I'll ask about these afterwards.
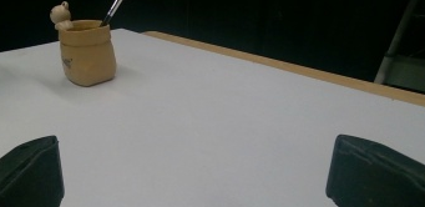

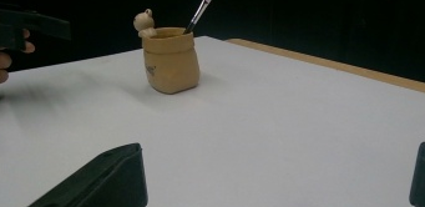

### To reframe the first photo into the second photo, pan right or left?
left

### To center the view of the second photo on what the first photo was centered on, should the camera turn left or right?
right

